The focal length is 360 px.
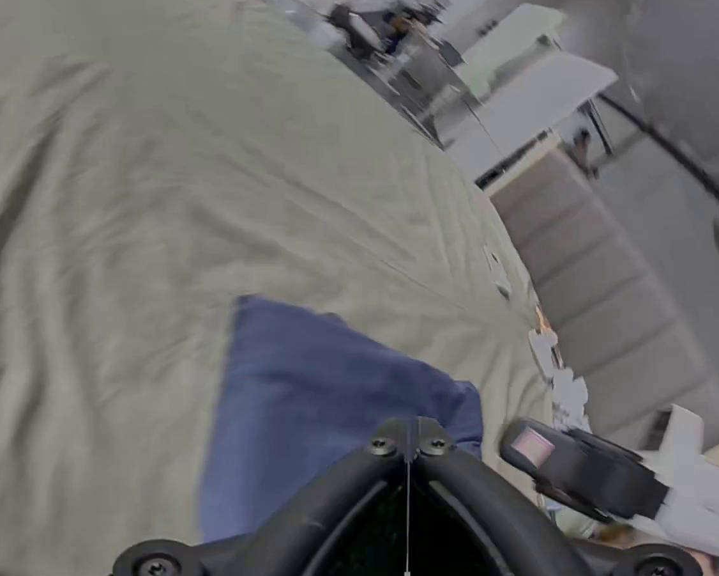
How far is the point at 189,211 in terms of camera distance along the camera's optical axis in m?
0.273

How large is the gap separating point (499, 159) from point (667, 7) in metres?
2.028

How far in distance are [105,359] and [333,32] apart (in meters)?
3.370

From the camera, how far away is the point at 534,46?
3.281 meters

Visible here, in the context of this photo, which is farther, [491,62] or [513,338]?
[491,62]

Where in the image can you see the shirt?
[325,402]

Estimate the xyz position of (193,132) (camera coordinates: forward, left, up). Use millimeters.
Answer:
(319, 170, 149)

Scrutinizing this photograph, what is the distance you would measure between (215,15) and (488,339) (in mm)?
747

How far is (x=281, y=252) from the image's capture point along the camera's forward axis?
33.2 centimetres

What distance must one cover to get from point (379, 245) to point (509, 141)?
2816mm

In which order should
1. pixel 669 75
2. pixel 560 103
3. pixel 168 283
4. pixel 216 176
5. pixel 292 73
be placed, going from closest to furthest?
pixel 168 283 → pixel 216 176 → pixel 292 73 → pixel 669 75 → pixel 560 103

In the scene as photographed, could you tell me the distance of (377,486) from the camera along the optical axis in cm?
8.1

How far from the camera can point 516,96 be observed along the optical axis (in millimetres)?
3029

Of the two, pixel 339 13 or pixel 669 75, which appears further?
pixel 339 13

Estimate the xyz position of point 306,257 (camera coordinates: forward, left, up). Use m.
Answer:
(0.356, 0.052, 0.029)

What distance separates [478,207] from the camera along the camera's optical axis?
1.092 meters

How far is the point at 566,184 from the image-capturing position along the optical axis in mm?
1046

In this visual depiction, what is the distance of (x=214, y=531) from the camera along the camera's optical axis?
0.527 feet
